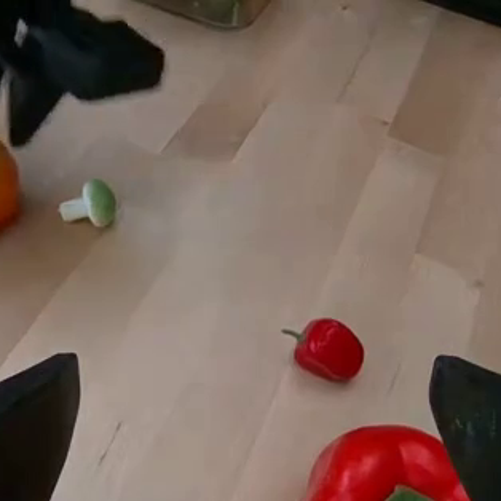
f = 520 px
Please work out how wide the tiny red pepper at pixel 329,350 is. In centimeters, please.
Around 3.4 cm across.
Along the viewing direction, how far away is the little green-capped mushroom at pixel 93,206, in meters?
Looks like 0.313 m.
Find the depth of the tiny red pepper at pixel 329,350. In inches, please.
10.9 in from the camera.
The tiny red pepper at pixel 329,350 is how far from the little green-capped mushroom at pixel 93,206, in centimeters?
It comes to 16.2 cm.
